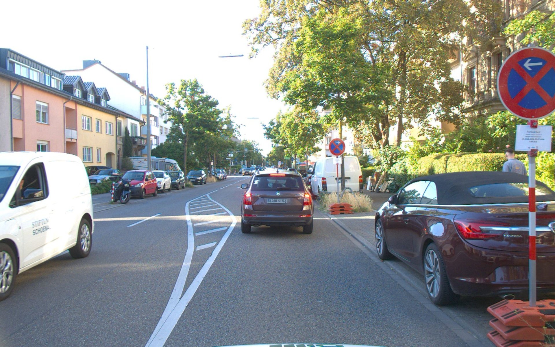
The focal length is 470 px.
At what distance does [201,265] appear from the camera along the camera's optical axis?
7.41 m

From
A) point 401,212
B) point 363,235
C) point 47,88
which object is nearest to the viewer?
point 401,212

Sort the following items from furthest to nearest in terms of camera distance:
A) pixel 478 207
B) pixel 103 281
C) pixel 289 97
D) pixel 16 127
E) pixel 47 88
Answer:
pixel 47 88 → pixel 16 127 → pixel 289 97 → pixel 103 281 → pixel 478 207

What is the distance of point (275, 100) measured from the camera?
23626 mm

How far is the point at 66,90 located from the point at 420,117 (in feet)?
116

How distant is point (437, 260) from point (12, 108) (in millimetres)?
35630

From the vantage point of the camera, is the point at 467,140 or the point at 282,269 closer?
the point at 282,269

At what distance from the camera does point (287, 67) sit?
23.0 metres

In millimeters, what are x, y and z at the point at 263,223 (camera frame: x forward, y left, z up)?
(10249, 407, -1102)

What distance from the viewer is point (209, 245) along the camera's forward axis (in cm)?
943

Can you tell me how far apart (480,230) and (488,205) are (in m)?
0.50

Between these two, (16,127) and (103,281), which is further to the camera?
(16,127)

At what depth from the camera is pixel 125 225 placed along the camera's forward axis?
13.4 metres

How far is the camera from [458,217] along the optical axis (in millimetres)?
4862

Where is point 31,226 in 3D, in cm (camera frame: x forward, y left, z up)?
(627, 337, -72)

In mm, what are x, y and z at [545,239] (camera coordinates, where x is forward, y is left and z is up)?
(3959, -2233, -558)

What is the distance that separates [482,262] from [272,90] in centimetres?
2011

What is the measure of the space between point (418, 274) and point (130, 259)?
464cm

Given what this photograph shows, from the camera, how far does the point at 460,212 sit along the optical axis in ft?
16.9

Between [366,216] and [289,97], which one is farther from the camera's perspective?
[289,97]

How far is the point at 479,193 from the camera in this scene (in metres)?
5.11

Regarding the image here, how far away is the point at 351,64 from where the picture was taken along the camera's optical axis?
54.8 ft

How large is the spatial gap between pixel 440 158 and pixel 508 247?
1468cm
